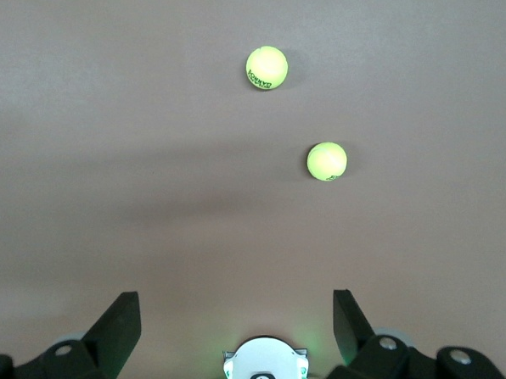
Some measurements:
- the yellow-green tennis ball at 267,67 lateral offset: Right 3 centimeters
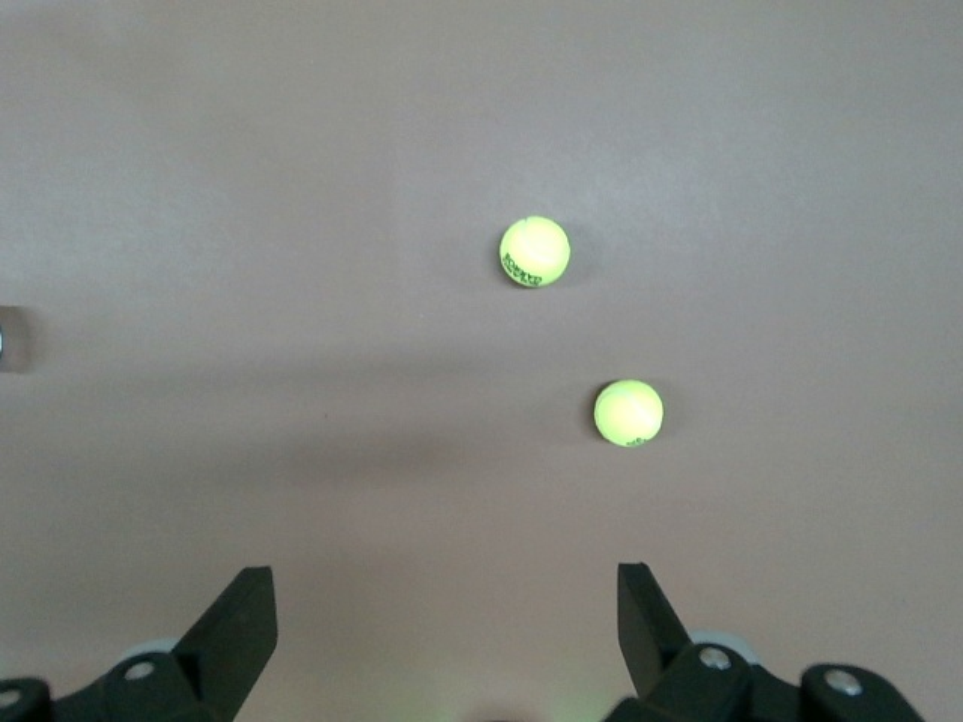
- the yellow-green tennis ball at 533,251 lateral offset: Right 6 centimeters
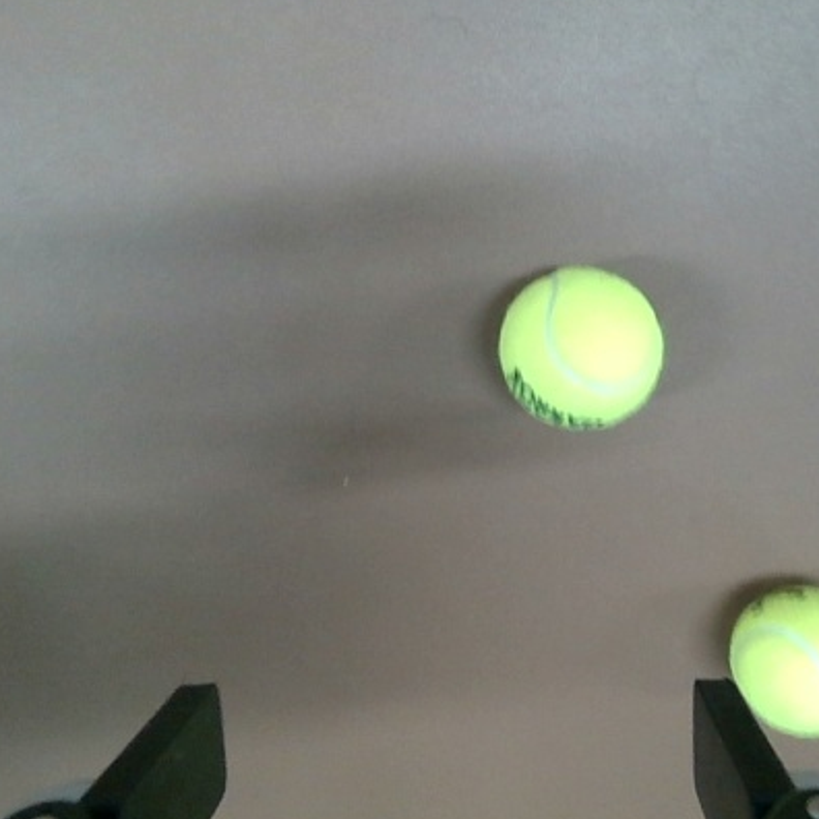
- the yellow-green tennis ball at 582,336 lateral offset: Right 4 centimeters
